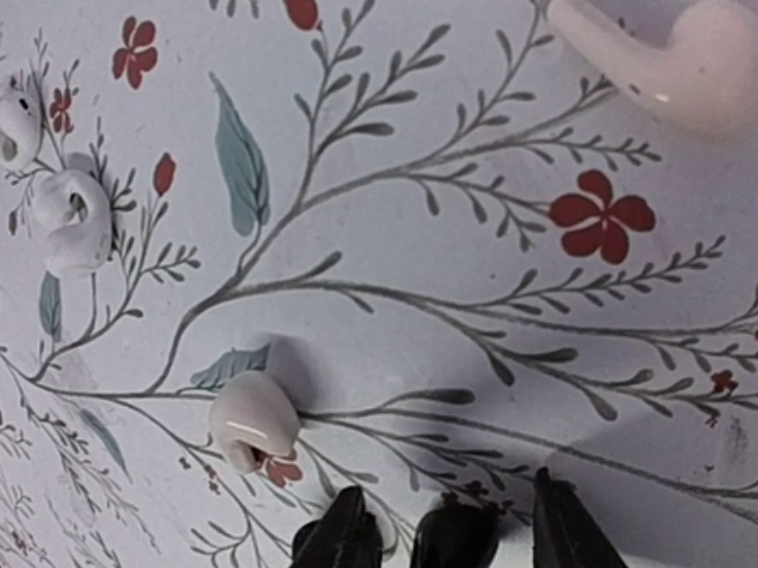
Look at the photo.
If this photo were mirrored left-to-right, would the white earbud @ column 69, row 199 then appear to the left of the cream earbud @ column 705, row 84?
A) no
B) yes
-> A)
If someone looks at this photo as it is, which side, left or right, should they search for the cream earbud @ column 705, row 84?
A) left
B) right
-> B)
